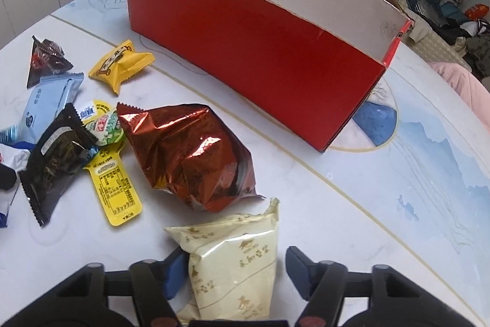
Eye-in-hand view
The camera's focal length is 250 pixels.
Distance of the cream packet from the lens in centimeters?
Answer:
11.7 cm
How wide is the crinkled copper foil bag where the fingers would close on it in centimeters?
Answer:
5.8 cm
